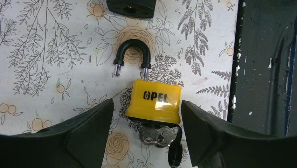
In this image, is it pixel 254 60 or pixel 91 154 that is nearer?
pixel 91 154

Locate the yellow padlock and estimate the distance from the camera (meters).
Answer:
(154,101), 0.129 meters

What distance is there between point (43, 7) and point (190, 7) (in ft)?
0.506

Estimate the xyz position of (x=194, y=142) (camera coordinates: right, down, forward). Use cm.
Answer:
(3.3, 4.2, 10.9)

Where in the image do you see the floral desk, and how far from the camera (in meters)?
(52,52), 0.153 meters

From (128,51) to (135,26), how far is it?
2.7 cm

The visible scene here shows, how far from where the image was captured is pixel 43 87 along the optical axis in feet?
0.500

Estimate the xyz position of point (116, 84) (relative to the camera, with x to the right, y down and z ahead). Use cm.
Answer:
(-3.4, -0.1, 15.6)

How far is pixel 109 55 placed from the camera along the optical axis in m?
0.156

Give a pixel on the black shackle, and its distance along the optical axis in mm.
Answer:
[133,41], 148 mm

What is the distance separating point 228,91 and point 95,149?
0.465 ft

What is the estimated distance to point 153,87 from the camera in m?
0.132

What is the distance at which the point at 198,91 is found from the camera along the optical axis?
0.161 metres

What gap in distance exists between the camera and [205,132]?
8.8 centimetres

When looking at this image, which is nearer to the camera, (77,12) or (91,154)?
(91,154)

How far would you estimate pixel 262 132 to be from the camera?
16.3 cm

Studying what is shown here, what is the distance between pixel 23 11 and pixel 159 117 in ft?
0.569

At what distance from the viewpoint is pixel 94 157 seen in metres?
0.101

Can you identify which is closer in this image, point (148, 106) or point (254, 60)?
point (148, 106)

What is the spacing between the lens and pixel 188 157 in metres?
0.159
